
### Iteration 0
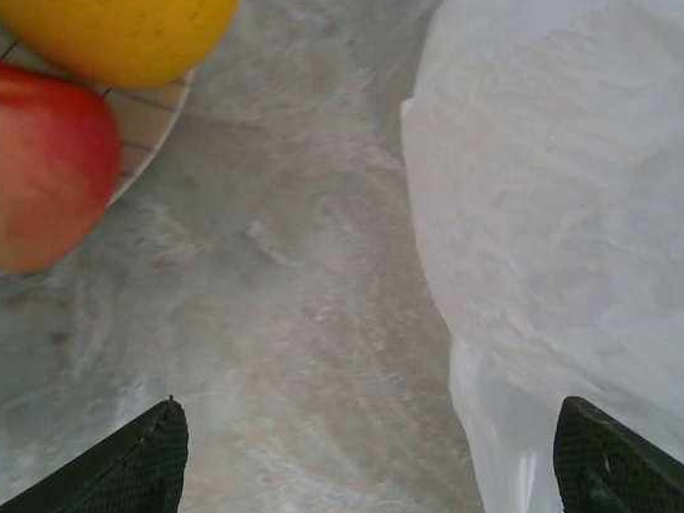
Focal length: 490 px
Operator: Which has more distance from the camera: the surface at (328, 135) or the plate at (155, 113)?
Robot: surface at (328, 135)
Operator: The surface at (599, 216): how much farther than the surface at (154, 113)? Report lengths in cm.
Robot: 6.5
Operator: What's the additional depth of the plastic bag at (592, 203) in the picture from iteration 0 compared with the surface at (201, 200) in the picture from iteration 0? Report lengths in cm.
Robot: 5.5
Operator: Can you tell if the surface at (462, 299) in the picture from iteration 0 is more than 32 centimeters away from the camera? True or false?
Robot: false

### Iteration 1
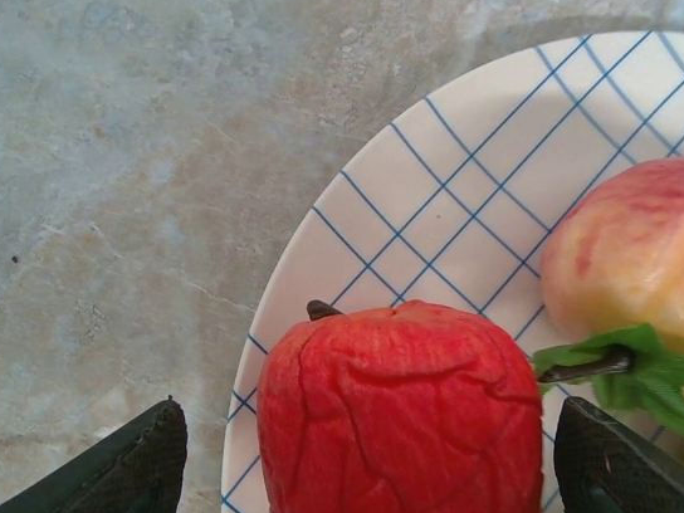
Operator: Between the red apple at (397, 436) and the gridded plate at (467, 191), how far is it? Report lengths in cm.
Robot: 8.4

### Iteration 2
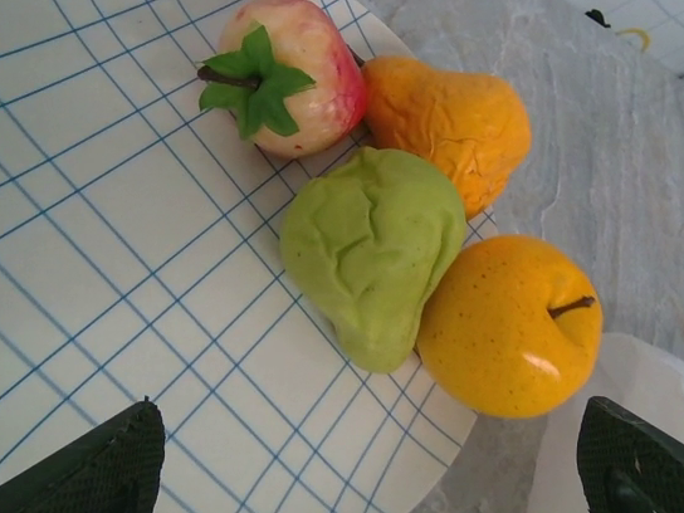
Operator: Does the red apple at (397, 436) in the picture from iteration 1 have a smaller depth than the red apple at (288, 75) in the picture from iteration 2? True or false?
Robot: true
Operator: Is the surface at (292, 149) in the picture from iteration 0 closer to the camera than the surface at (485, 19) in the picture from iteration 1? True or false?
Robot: false
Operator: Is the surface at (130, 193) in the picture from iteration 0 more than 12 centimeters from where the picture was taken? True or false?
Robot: true
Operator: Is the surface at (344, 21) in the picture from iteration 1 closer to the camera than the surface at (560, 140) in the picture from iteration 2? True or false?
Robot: true
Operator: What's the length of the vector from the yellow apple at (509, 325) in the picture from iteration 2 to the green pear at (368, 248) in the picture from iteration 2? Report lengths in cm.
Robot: 6.5
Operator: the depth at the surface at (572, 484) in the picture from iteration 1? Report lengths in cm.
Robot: 8.6
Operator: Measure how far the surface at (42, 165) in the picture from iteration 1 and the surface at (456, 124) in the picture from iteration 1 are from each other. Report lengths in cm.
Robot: 11.9
